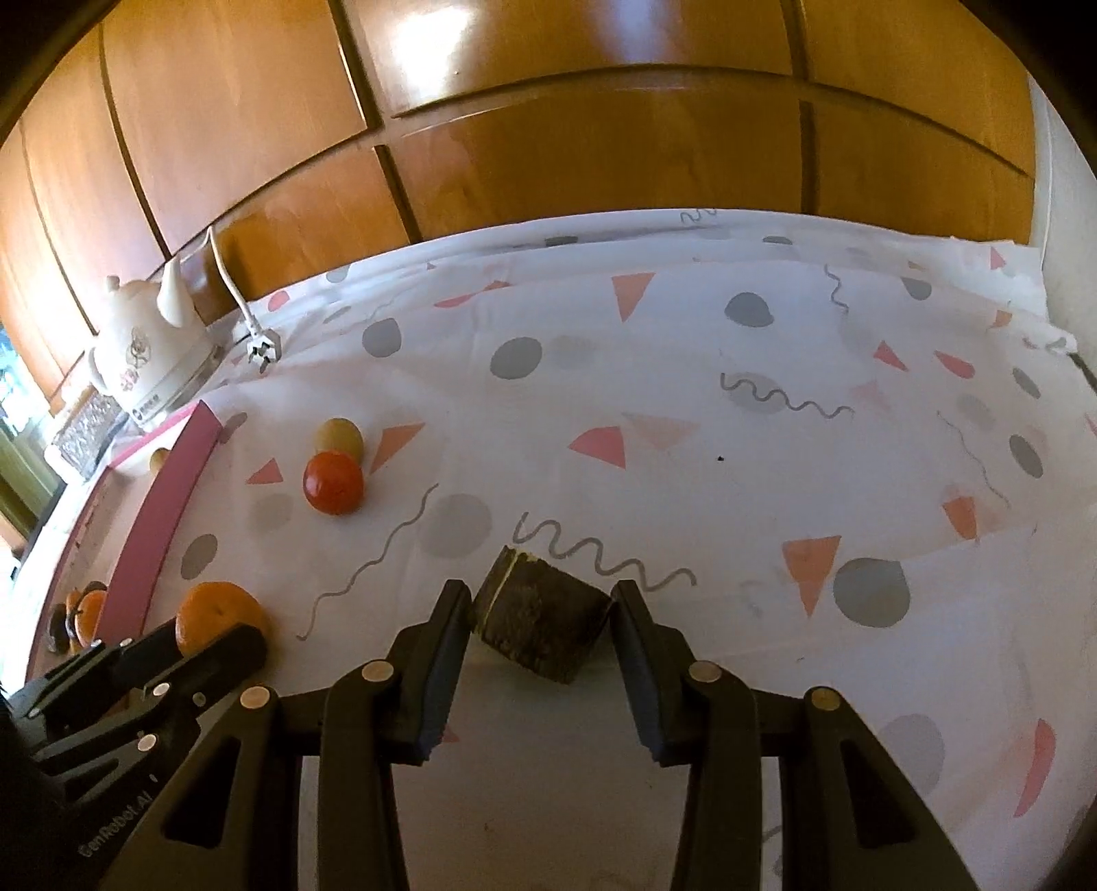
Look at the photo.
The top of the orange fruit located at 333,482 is 2.2 cm above the work surface.
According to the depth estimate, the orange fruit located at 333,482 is 16.3 cm from the camera.
